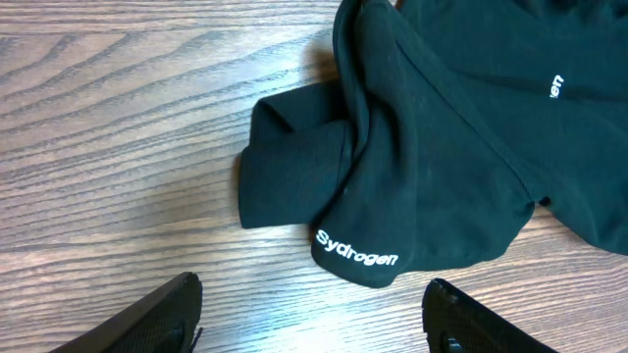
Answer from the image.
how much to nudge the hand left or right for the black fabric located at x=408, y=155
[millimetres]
right by 47 mm
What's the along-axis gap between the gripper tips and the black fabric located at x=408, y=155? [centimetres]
7.6 cm
